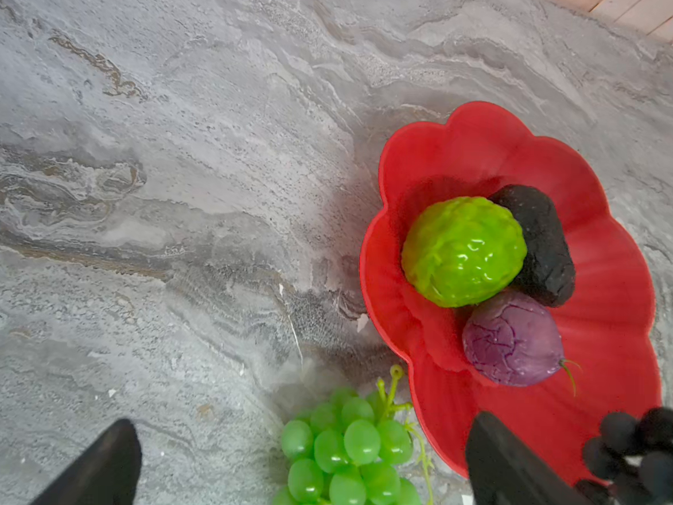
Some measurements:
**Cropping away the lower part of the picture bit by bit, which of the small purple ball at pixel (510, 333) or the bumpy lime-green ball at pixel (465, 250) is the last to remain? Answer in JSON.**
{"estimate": "the bumpy lime-green ball"}

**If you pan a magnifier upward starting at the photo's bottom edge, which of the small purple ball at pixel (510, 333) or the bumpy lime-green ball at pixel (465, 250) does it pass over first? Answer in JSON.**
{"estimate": "the small purple ball"}

